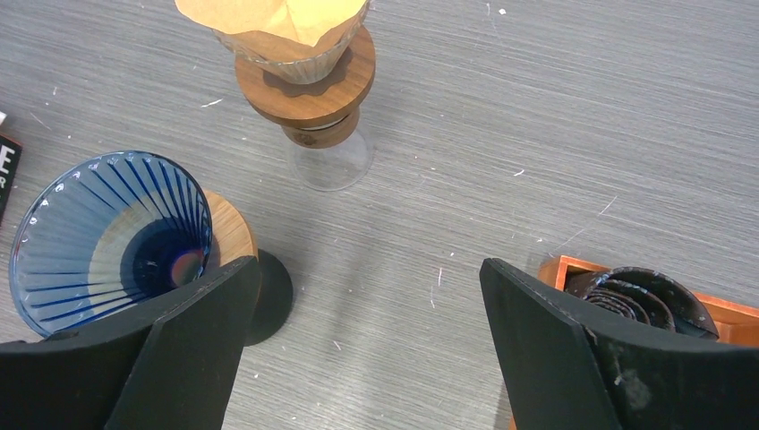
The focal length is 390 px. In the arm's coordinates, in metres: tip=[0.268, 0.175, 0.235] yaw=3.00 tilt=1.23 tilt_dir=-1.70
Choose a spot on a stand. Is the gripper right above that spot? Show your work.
Stand: pixel (235, 245)
Where the gripper would land: (380, 322)
Error right in the image ~ -0.083 m
Error up in the image ~ 0.032 m
Image right, in the arm's axes = (cos(yaw), sin(yaw)) = (cos(3.00), sin(3.00)) = (-0.990, 0.141)
Image up, in the arm's axes = (-sin(yaw), cos(yaw)) = (-0.141, -0.990)
Move = error right * image right + error up * image up = -0.083 * (-0.990, 0.141) + 0.032 * (-0.141, -0.990) = (0.078, -0.043) m
New position = tip + move = (0.268, 0.175) + (0.078, -0.043) = (0.346, 0.132) m
Distance to move = sqrt(0.078**2 + (-0.043)**2) = 0.089 m
Lined up (within 0.02 m)? 0.089 >= 0.02, so no
